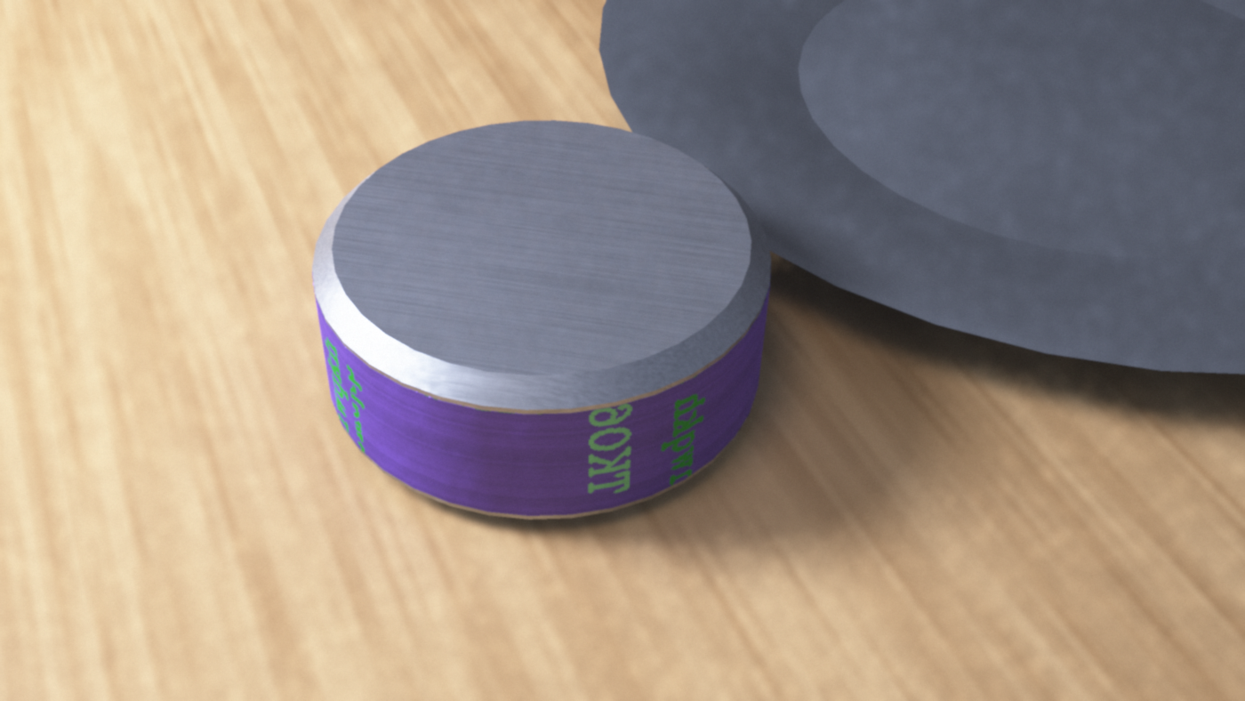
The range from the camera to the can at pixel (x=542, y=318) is 24.3 cm.
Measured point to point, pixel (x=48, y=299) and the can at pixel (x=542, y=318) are 12.1 cm apart.
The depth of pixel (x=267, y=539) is 25.0 cm.
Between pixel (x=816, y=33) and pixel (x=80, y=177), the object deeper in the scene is pixel (x=816, y=33).
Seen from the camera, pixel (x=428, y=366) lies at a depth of 23.5 cm.
